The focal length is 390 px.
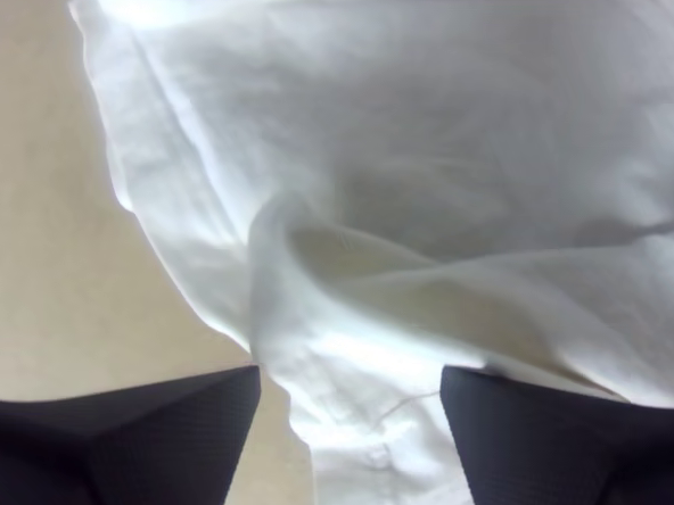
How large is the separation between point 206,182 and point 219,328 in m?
0.056

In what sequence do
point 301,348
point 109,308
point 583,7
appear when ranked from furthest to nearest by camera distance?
point 583,7, point 109,308, point 301,348

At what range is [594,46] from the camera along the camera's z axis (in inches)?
6.91

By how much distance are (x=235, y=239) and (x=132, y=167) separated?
58 mm

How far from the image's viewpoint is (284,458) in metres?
0.136

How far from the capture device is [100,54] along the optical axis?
156 mm

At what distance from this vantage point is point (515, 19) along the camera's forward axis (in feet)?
0.563

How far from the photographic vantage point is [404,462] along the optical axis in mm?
122

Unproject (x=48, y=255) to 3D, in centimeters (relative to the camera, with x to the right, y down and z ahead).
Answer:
(-13.1, -0.1, 14.3)

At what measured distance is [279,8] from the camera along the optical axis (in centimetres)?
15.9

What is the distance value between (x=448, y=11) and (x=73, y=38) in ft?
0.669

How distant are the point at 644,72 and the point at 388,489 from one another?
0.922ft

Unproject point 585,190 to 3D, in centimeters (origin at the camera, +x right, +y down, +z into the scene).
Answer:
(10.8, -2.9, 14.5)

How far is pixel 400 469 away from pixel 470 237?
0.298 ft

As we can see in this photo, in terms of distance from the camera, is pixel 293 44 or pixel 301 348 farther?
pixel 293 44

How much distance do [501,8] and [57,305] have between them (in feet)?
0.872

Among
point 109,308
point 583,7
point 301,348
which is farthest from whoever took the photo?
point 583,7

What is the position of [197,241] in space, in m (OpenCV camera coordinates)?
(-0.053, -0.005, 0.143)

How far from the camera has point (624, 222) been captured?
0.464ft

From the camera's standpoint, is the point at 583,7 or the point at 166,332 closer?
the point at 166,332

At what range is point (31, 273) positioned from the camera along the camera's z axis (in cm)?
14.2

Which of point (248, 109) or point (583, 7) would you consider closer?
point (248, 109)

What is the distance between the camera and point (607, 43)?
17.7 cm
